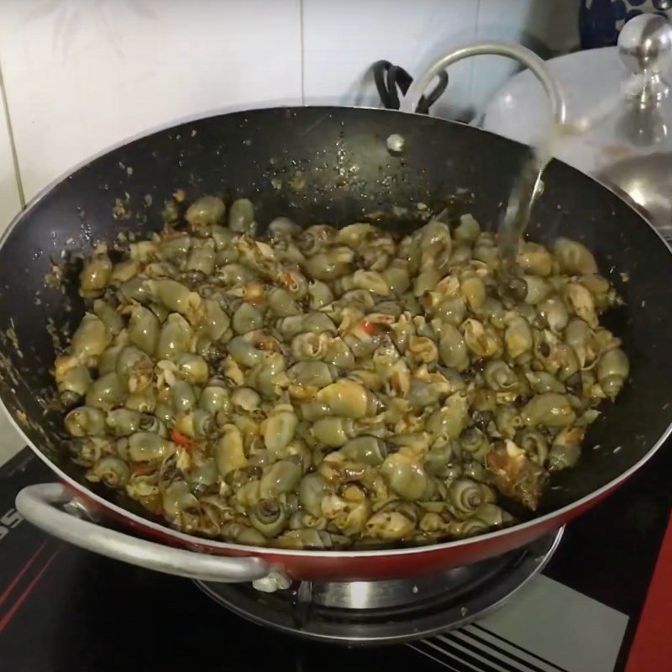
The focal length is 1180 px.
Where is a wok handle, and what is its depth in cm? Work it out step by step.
Pixel: (129, 546)
Opposite edges: (16, 503), (265, 576)
Size in pixels = sqrt((265 - 16)**2 + (576 - 503)**2) = 259 px
Real size ~ 12.0 cm
Depth = focal length * real size / size in pixels = 1180 * 12.0 / 259 = 54.7 cm
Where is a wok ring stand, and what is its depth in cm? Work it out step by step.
Pixel: (390, 601)
Opposite edges: (208, 595), (541, 570)
Size in pixels = sqrt((541 - 208)**2 + (595 - 570)**2) = 334 px
Real size ~ 18.6 cm
Depth = focal length * real size / size in pixels = 1180 * 18.6 / 334 = 65.7 cm
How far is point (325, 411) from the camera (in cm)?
68.7
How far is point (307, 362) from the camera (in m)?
0.708
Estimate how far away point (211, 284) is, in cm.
76.6
